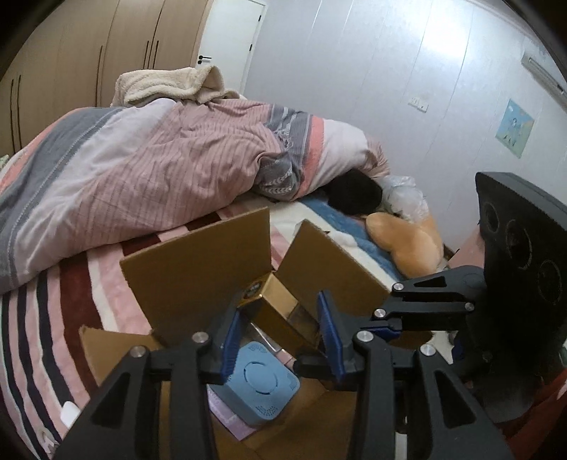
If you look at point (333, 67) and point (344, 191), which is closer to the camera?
point (344, 191)

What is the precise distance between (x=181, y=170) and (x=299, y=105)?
2.125 meters

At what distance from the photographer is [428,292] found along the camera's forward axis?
116mm

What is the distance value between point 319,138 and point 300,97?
1866 millimetres

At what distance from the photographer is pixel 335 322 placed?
0.284 feet

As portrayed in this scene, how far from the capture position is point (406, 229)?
0.442m

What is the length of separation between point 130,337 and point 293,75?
8.383ft

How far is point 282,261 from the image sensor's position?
0.693ft

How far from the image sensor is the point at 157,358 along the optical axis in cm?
6.5

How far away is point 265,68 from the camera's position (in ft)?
6.629

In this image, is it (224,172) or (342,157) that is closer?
(224,172)

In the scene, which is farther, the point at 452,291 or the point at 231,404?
the point at 231,404

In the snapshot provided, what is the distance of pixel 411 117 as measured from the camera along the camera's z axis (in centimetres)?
134.1

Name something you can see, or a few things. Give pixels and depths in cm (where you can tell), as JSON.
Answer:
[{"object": "rumpled pink-and-grey duvet", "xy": [141, 170], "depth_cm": 31.3}, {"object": "cream fleece blanket", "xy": [170, 84], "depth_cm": 51.2}, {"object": "bed", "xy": [49, 318]}, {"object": "white door", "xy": [226, 38]}, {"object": "wall switch", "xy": [418, 103], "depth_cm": 124.1}, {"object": "small blue poster", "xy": [513, 127]}]

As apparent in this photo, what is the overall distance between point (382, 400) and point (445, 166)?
1912 millimetres

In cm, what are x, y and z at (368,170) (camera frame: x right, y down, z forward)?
(25.4, -20.6, 58.8)

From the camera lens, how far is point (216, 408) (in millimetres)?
163

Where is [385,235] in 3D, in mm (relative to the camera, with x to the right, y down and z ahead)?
(232, -10, 455)
